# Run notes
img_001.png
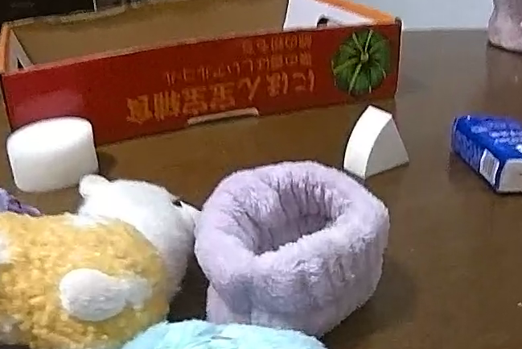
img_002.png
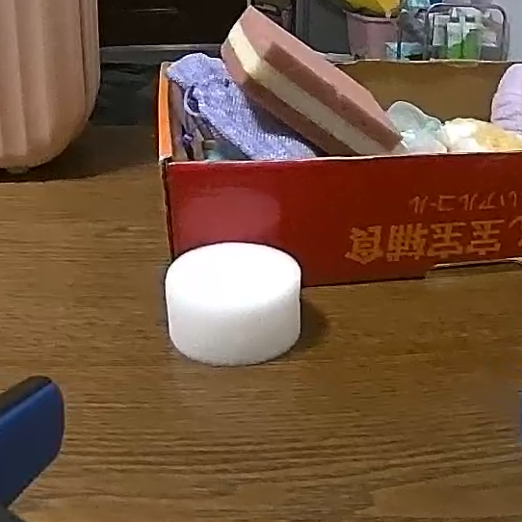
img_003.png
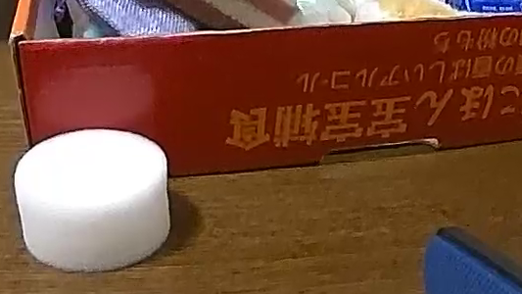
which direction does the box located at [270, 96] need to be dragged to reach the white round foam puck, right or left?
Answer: left
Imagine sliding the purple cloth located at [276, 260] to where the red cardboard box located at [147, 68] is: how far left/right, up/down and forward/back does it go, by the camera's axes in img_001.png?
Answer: left by 7.0 centimeters, then up by 13.8 centimeters, then forward by 21.0 centimeters
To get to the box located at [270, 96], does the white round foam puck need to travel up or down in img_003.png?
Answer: up
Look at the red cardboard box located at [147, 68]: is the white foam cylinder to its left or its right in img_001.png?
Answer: left
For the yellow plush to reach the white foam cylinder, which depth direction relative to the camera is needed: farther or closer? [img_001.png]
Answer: farther
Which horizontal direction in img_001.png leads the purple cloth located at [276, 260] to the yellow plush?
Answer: left
